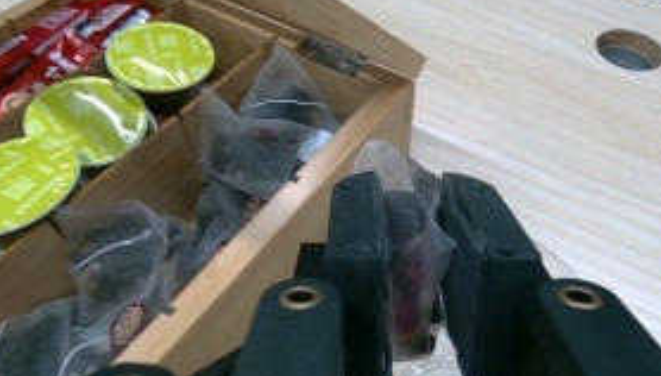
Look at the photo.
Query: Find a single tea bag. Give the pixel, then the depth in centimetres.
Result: column 405, row 253, 8.9 centimeters
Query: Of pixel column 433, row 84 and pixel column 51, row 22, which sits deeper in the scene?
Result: Between pixel column 51, row 22 and pixel column 433, row 84, the one that lies farther from the camera is pixel column 433, row 84.
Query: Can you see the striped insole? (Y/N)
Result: N
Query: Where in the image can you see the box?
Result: column 300, row 210
